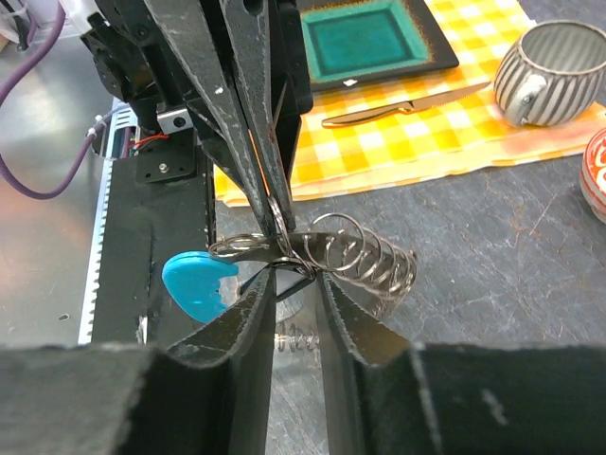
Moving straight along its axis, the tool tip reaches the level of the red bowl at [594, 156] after nineteen centimetres.
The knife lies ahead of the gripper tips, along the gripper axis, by thirty-two centimetres.
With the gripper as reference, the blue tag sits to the left.
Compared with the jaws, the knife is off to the right.
